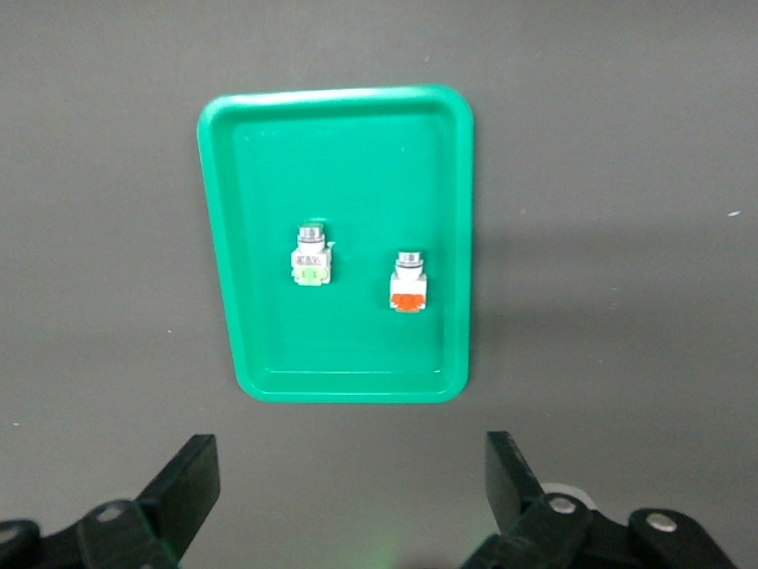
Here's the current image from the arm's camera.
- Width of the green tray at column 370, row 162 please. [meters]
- To fit around the green tray at column 370, row 162, the fingers should spread 0.26 meters.
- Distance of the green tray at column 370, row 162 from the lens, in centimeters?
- In this image, the depth of the green tray at column 370, row 162 is roughly 46 centimeters.
